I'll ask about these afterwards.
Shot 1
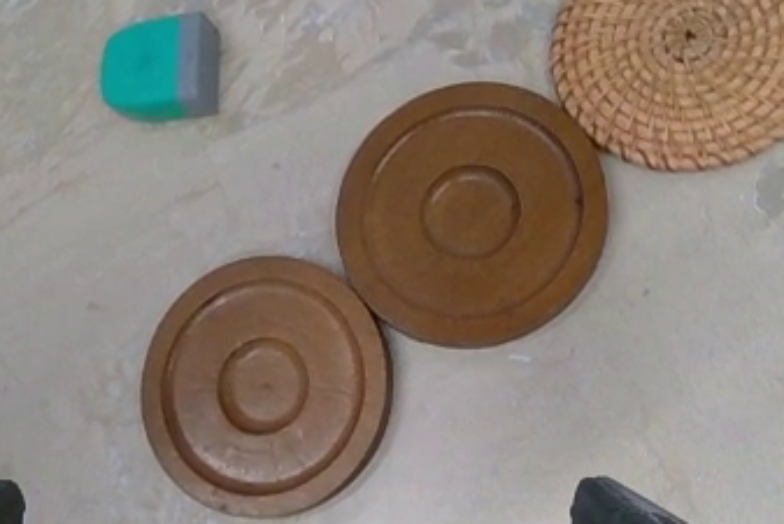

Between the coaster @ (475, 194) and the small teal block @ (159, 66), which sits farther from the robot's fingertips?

the small teal block

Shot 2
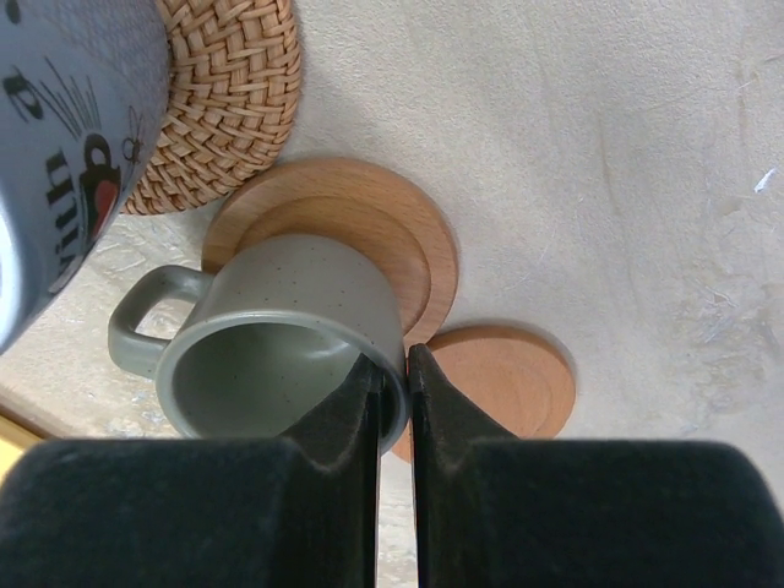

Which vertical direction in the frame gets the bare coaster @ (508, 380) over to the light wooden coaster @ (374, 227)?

up

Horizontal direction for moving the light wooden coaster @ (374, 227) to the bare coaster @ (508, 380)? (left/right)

right

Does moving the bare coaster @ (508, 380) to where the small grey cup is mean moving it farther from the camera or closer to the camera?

closer

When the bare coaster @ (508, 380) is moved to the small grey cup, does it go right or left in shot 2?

left

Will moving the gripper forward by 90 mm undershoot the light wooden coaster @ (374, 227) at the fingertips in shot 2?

nope

